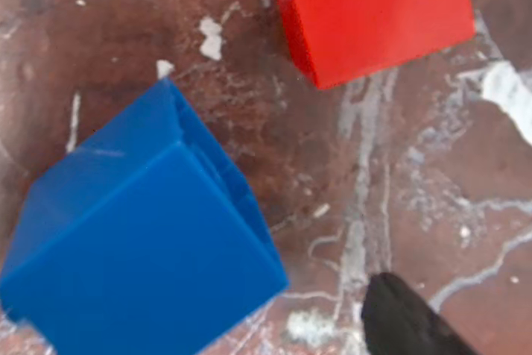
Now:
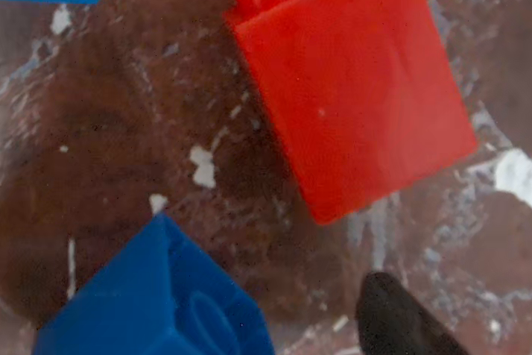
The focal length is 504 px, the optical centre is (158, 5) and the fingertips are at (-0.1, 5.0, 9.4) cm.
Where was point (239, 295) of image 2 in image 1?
[232, 167]
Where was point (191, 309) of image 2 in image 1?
[194, 142]
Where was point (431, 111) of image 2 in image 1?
out of view
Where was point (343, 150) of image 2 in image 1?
[351, 17]
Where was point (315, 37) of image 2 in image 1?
out of view
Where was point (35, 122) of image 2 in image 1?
out of view
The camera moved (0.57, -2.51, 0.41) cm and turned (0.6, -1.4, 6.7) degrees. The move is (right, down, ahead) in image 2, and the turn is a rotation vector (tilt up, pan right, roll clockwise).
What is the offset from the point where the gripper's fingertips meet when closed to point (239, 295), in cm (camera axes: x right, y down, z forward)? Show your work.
Same point in image 1: (232, 167)
Lens distortion: small
Without the rotation = (232, 167) rotated by (-0.6, 1.4, -6.7) degrees = (264, 163)
Shift in y = 163 - 295 = -132 px
Pixels from centre = 163 - 5 = 158 px
Depth = (focal length * move down - pixels from centre * move ahead) / shift = (504 * (-2.51) - 158 * 0.41) / (-132) = (-1265.04 - 64.78) / (-132) = -1329.82 / (-132) = 10.1 cm
Right of the camera ≈ 1.6 cm
Down from the camera ≈ 5.4 cm
From the fingertips = (right, down, depth) - fingertips = (1.6, 5.4, 10.1) - (-0.1, 5.0, 9.4) = (1.7, 0.4, 0.7) cm
Between the fingers? yes
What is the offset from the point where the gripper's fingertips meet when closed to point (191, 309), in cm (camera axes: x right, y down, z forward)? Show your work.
Same point in image 1: (194, 142)
Lens distortion: small
Without the rotation = (194, 142) rotated by (-0.6, 1.4, -6.7) degrees = (223, 142)
Shift in y = 142 - 309 = -167 px
Pixels from centre = 142 - 5 = 137 px
Depth = (focal length * move down - pixels from centre * move ahead) / shift = (504 * (-2.51) - 137 * 0.41) / (-167) = (-1265.04 - 56.17) / (-167) = -1321.21 / (-167) = 7.9 cm
Right of the camera ≈ 0.5 cm
Down from the camera ≈ 4.5 cm
From the fingertips = (right, down, depth) - fingertips = (0.5, 4.5, 7.9) - (-0.1, 5.0, 9.4) = (0.6, -0.5, -1.5) cm
Between the fingers? maybe
